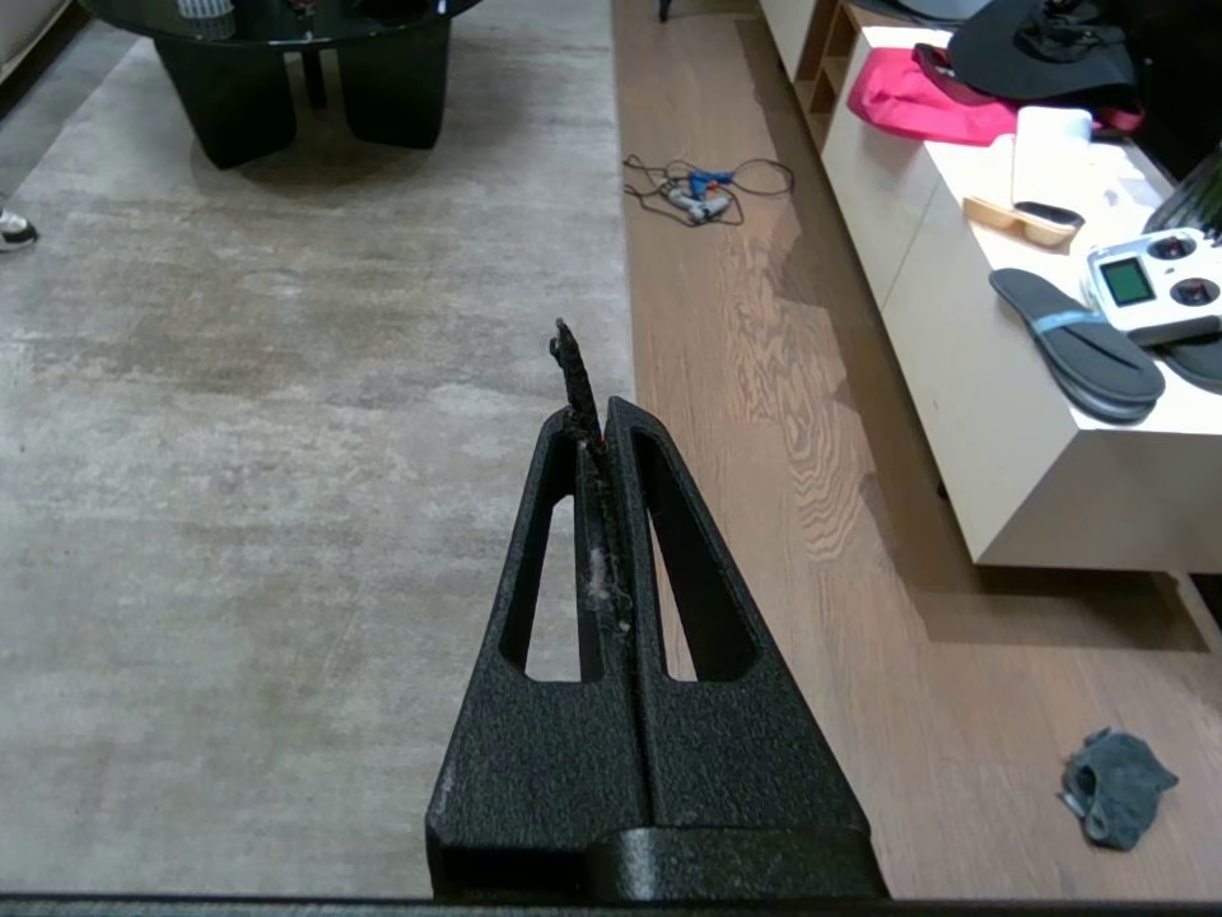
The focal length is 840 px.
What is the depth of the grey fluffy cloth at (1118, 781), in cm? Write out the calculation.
Actual span ≈ 14.0 cm
Endpoints: (1083, 827), (1146, 745)
Span in the image = √((1146 - 1083)² + (827 - 745)²) = 103 px
Depth = focal length × actual span / span in the image = 840 × 14.0 / 103 = 114.2 cm
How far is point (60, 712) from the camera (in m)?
1.100
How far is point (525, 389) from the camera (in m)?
1.520
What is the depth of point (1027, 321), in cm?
104.7
